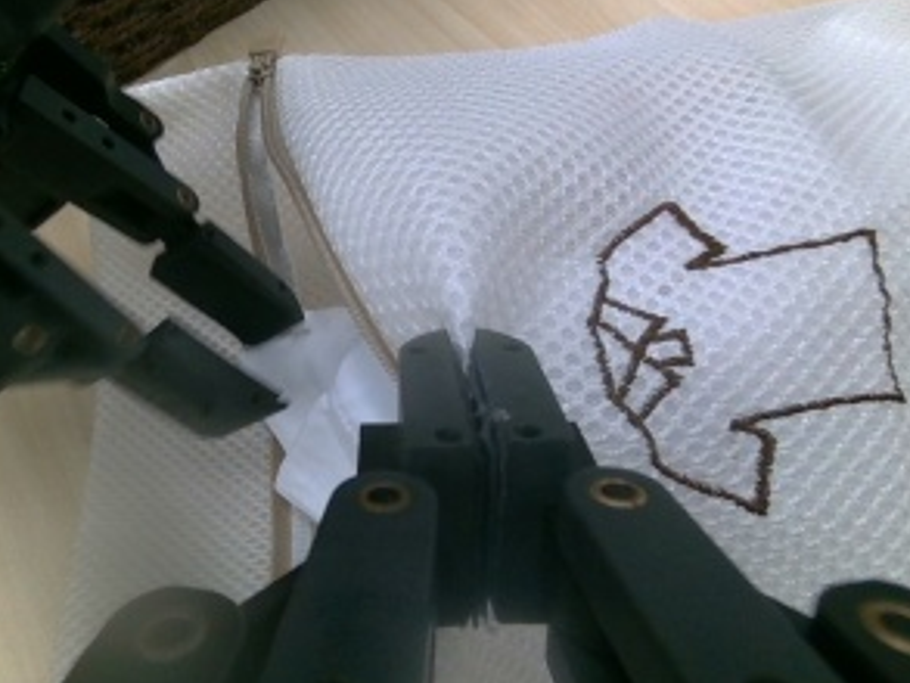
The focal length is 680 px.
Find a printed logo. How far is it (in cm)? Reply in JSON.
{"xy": [740, 336], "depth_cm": 15.8}
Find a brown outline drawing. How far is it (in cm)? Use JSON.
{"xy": [709, 262], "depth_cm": 16.6}
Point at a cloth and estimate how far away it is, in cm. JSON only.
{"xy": [737, 206], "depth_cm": 17.2}
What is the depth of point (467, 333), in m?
0.14
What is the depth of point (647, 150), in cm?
17.6
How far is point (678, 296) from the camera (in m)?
0.16
